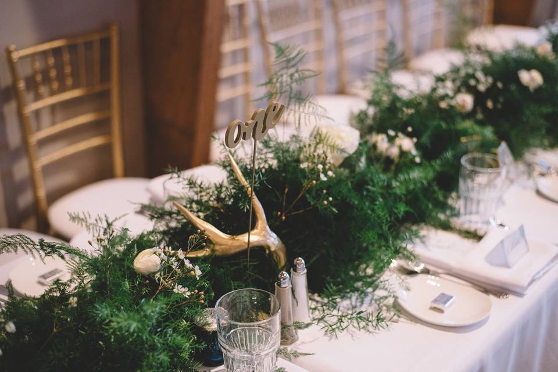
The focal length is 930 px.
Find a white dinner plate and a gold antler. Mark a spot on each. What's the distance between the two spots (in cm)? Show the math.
White dinner plate: at (455, 313), depth: about 163.6 cm
Gold antler: at (238, 240), depth: about 153.8 cm
Difference in the image plane: about 39.9 cm
Depth difference = 163.6 - 153.8 = 9.8 cm
Straight-line distance = sqrt(difference in the image plane^2 + depth difference^2) = sqrt(39.9^2 + 9.8^2) = 41.1 cm
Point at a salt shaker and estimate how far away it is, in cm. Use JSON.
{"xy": [285, 308], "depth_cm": 153.1}
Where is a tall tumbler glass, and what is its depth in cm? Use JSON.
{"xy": [480, 187], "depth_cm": 188.6}
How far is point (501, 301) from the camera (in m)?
1.686
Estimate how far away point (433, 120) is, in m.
2.042
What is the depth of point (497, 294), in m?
1.708
